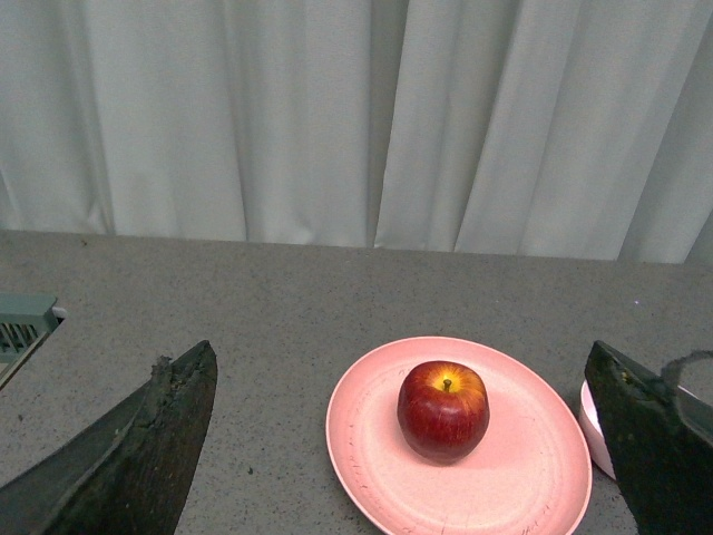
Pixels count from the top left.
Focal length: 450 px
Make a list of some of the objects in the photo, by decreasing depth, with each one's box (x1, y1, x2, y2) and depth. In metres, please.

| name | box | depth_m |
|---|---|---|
| white curtain | [0, 0, 713, 263] | 0.599 |
| green plastic crate | [0, 293, 60, 389] | 0.533 |
| pink plate | [326, 337, 592, 535] | 0.381 |
| red apple | [397, 361, 490, 464] | 0.349 |

